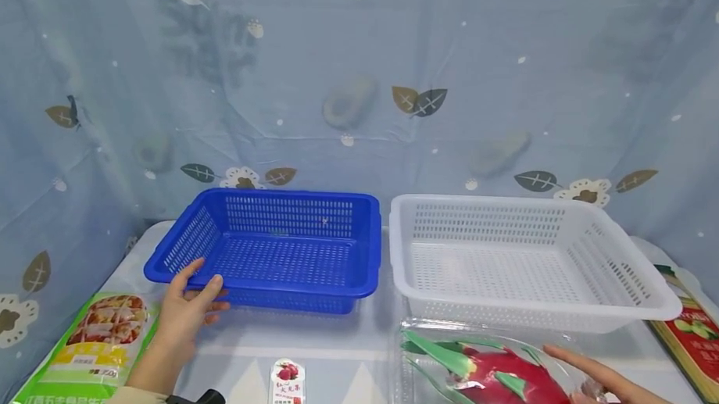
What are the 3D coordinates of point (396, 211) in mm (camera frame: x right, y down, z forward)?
(62, 20, 654)

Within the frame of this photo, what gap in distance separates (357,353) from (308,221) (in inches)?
11.86

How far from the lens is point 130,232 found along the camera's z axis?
2.376 ft

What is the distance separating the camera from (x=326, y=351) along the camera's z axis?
1.709 ft

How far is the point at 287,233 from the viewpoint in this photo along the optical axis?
0.737 meters

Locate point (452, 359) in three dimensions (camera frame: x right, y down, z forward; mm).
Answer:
(106, 200, 432)

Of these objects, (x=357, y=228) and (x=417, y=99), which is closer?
(x=417, y=99)

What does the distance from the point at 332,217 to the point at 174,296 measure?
343 mm

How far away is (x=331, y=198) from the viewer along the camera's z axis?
699mm

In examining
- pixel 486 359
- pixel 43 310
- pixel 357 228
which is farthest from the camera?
pixel 357 228

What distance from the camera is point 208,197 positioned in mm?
669

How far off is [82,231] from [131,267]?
125 mm

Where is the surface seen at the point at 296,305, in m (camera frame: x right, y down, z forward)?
(-0.103, 0.187, 0.585)

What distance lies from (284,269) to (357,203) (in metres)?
0.192

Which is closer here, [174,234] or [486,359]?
[486,359]

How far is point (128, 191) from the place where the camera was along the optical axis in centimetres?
70.7

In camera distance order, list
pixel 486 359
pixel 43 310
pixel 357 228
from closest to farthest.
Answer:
pixel 486 359 < pixel 43 310 < pixel 357 228

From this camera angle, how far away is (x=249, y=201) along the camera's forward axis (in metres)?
0.714

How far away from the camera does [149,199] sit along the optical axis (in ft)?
2.430

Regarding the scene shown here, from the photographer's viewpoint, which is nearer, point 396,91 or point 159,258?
point 159,258

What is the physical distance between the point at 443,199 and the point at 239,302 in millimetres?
420

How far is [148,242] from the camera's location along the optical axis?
732mm

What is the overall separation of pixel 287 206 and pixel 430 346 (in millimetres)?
396
